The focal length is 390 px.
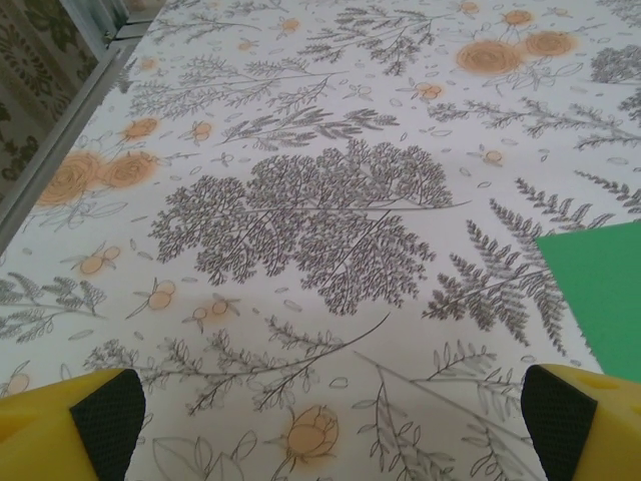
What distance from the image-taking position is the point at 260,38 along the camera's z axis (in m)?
0.311

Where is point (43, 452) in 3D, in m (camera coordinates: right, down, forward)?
(-0.046, 0.035, 0.064)

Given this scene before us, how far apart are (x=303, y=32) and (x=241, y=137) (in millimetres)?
125

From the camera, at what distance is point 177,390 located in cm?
15.7

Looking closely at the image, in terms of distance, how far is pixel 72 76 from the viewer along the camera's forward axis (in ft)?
1.242

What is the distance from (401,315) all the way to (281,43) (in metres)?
0.240

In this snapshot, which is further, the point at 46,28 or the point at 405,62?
the point at 46,28

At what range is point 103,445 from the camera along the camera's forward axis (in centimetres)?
8.0

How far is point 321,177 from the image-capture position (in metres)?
0.214

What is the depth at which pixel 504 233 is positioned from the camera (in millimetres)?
179

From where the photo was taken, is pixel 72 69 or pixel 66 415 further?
pixel 72 69

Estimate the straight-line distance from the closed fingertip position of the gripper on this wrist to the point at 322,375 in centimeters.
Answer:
6.2

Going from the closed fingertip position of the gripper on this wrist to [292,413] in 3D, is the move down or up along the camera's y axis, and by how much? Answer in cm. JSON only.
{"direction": "down", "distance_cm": 3.0}

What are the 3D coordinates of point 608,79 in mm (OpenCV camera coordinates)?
(169, -96, 230)

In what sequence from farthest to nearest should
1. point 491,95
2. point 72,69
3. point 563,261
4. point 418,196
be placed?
1. point 72,69
2. point 491,95
3. point 418,196
4. point 563,261

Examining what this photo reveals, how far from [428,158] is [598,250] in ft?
0.298

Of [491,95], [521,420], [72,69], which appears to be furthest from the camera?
[72,69]

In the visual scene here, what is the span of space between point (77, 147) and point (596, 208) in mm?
307

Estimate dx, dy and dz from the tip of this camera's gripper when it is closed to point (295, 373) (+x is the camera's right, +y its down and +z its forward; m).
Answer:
(-0.013, 0.018, 0.061)

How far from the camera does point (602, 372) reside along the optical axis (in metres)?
0.140

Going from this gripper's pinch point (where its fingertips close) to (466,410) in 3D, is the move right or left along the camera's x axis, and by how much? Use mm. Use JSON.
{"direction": "right", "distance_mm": 49}

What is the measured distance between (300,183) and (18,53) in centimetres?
29.7

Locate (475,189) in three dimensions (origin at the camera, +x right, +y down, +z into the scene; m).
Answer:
(0.076, -0.026, 0.196)

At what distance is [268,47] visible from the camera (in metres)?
0.301

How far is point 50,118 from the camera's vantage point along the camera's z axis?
1.152 ft

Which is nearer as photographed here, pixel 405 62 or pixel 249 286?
pixel 249 286

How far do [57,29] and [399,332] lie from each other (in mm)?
423
